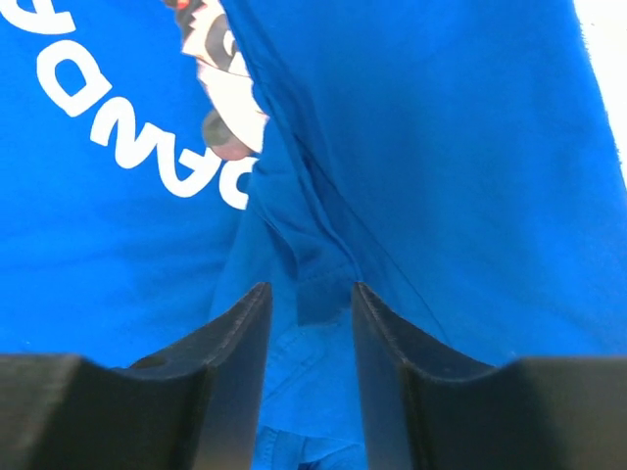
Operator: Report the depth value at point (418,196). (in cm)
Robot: roughly 17 cm
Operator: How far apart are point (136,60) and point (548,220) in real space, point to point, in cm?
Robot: roughly 19 cm
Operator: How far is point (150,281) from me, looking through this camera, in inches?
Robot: roughly 8 in
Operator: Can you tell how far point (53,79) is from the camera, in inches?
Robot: roughly 7 in
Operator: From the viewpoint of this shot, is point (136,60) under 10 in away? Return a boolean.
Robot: true
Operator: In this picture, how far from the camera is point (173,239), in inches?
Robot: roughly 7 in
